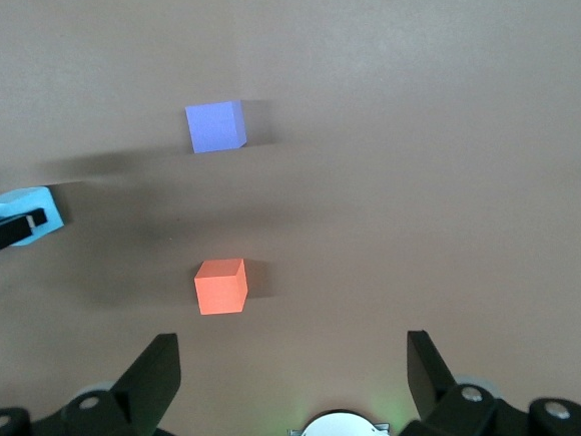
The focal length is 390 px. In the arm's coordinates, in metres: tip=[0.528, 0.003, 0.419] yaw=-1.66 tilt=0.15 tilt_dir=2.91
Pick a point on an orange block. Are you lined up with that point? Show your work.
Orange block: at (219, 280)
Going straight down, the gripper lands at: (314, 161)
Offset right in the picture ~ -0.138 m
Offset up in the picture ~ -0.162 m
Picture right, in the arm's axes = (cos(yaw), sin(yaw)) = (cos(-1.66), sin(-1.66)) = (-0.089, -0.996)
Picture up, in the arm's axes = (-sin(yaw), cos(yaw)) = (0.996, -0.089)
Move = offset right * picture right + offset up * picture up = -0.138 * (-0.089, -0.996) + (-0.162) * (0.996, -0.089) = (-0.149, 0.152) m
New position = tip + move = (0.528, 0.003) + (-0.149, 0.152) = (0.379, 0.155) m
Length of the move = sqrt((-0.149)**2 + 0.152**2) = 0.213 m
Lined up (within 0.02 m)? 0.213 >= 0.02, so no
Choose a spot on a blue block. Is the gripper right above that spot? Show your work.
Blue block: at (217, 124)
Going straight down, the gripper lands at: (314, 161)
Offset right in the picture ~ -0.122 m
Offset up in the picture ~ 0.059 m
Picture right, in the arm's axes = (cos(yaw), sin(yaw)) = (cos(-1.66), sin(-1.66)) = (-0.089, -0.996)
Picture up, in the arm's axes = (-sin(yaw), cos(yaw)) = (0.996, -0.089)
Move = offset right * picture right + offset up * picture up = -0.122 * (-0.089, -0.996) + 0.059 * (0.996, -0.089) = (0.070, 0.116) m
New position = tip + move = (0.528, 0.003) + (0.070, 0.116) = (0.598, 0.119) m
Length of the move = sqrt(0.070**2 + 0.116**2) = 0.135 m
Lined up (within 0.02 m)? 0.135 >= 0.02, so no
